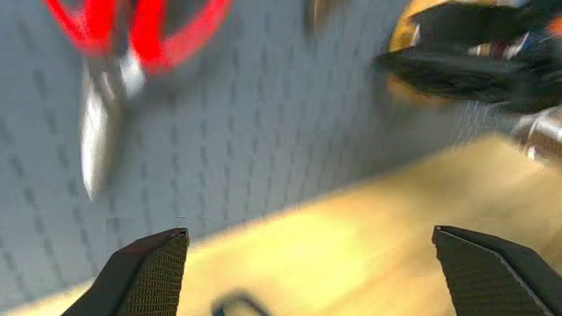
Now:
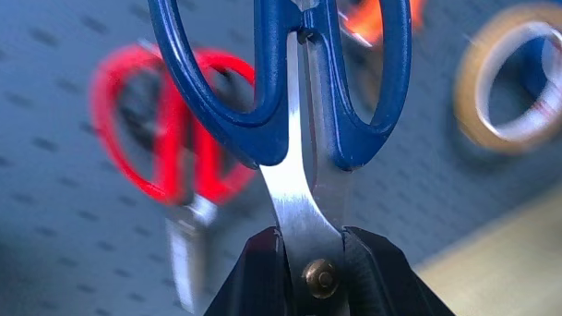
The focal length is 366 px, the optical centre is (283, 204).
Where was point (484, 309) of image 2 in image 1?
[364, 238]
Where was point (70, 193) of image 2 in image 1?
out of view
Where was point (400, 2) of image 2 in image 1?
out of view
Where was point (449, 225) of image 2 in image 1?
[347, 165]
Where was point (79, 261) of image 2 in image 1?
out of view
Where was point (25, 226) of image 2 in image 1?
out of view
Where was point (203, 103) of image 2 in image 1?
moved
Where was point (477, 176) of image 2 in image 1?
[380, 125]
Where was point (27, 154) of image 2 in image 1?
out of view
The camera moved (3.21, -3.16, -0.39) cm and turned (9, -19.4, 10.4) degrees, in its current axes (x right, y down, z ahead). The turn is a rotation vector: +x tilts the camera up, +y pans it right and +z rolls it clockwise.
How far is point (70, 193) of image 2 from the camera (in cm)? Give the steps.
In image 1: out of view, so can't triangulate
Depth ≈ 21.8 cm
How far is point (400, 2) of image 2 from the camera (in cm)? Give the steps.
In image 1: out of view, so can't triangulate
Depth ≈ 11.6 cm
